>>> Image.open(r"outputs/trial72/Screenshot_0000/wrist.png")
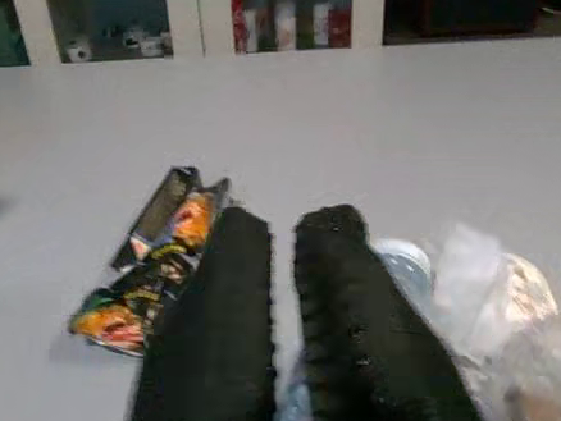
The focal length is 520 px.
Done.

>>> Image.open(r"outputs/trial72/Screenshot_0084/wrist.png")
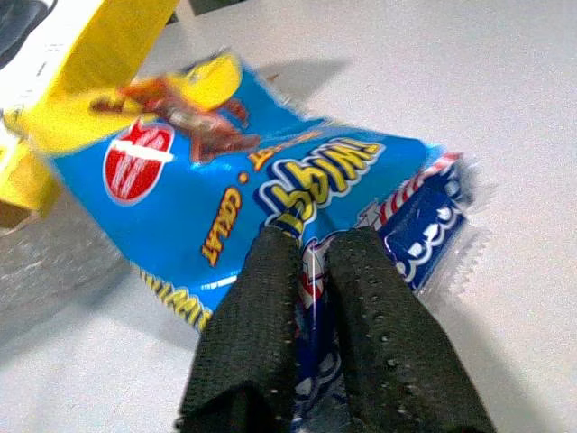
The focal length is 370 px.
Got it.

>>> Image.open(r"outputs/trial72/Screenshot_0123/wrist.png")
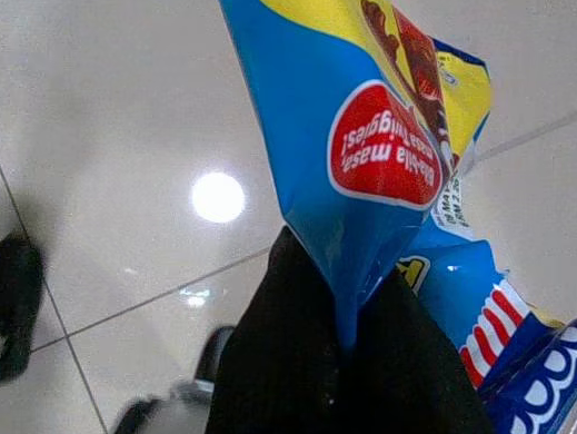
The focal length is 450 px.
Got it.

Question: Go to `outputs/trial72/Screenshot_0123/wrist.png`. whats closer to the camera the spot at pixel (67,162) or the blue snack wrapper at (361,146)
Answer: the blue snack wrapper at (361,146)

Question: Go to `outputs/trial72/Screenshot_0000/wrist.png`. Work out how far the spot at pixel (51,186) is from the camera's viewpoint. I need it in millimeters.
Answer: around 354 mm

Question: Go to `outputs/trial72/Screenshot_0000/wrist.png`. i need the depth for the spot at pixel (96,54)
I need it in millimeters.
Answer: around 1079 mm

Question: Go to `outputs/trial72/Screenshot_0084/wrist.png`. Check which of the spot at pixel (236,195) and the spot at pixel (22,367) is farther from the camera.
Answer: the spot at pixel (22,367)

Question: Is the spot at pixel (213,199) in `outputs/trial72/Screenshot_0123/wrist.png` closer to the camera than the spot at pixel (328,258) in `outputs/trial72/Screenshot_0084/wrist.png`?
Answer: no

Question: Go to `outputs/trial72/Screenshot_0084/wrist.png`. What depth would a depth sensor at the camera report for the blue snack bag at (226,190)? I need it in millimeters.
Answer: around 102 mm

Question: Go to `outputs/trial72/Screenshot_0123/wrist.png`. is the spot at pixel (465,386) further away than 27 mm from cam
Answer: yes

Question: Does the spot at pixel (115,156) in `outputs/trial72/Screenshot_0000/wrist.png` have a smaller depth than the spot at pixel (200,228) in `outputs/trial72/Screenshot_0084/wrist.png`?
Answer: no

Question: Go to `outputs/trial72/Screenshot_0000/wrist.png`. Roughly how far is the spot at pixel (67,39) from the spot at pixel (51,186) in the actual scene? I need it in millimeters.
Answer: around 815 mm

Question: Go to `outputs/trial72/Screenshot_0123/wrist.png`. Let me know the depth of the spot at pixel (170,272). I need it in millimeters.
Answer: around 632 mm

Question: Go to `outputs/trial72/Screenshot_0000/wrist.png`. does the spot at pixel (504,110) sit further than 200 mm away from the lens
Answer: yes

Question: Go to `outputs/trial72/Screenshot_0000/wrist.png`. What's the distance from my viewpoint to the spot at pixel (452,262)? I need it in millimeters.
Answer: around 203 mm

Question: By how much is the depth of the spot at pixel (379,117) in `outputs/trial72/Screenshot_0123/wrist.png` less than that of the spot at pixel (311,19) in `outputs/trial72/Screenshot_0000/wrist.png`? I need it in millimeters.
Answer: 1038 mm

